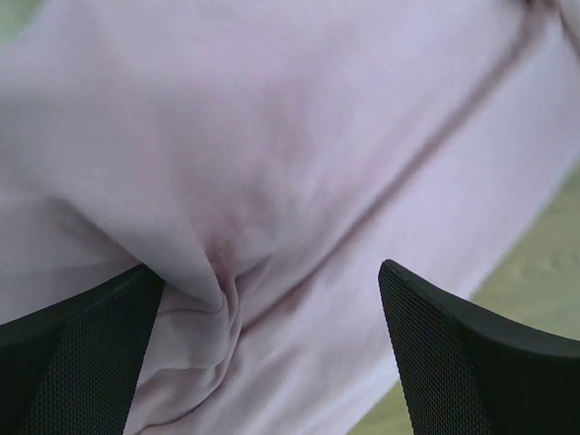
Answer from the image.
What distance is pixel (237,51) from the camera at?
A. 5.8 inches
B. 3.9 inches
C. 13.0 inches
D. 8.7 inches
A
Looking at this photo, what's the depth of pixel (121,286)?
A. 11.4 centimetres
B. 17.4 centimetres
A
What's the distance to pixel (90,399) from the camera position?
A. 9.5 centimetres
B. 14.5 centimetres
A
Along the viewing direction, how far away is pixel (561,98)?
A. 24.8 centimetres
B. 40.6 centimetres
A
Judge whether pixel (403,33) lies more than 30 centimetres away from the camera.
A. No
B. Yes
A
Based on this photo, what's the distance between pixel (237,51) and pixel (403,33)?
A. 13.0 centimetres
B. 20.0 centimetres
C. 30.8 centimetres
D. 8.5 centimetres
D
